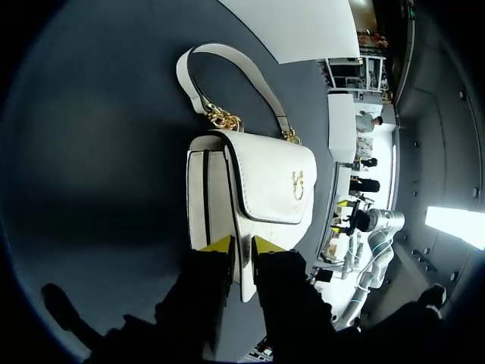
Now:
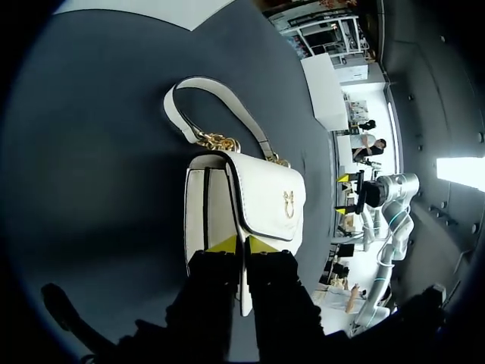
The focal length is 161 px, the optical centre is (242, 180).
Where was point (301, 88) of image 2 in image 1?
[324, 120]
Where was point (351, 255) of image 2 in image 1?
[328, 280]
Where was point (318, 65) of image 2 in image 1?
[342, 102]
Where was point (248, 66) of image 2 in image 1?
[300, 99]
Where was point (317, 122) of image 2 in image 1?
[328, 151]
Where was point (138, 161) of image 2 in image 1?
moved
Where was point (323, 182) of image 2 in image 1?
[322, 203]
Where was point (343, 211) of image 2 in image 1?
[337, 230]
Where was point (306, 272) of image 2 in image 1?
hidden
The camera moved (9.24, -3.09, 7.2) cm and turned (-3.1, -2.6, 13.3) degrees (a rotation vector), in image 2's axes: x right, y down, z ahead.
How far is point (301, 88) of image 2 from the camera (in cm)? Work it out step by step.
Match in image 1: (324, 120)
Lens distortion: too large to triangulate
Depth by eye ≈ 50.9 cm
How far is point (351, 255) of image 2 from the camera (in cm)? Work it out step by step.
Match in image 1: (328, 280)
Lens distortion: too large to triangulate
Depth by eye ≈ 173.7 cm
